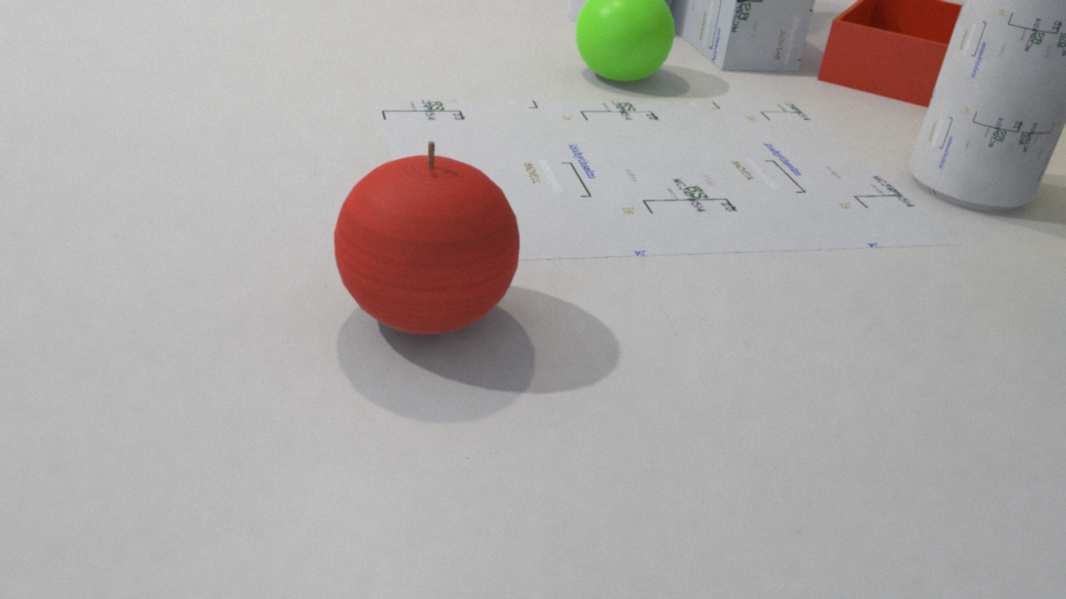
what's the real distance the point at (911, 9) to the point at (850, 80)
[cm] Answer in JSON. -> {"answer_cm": 14.5}
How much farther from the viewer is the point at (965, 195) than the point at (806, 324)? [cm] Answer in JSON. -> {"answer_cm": 11.8}
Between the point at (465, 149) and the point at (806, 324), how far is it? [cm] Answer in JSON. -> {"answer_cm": 23.3}
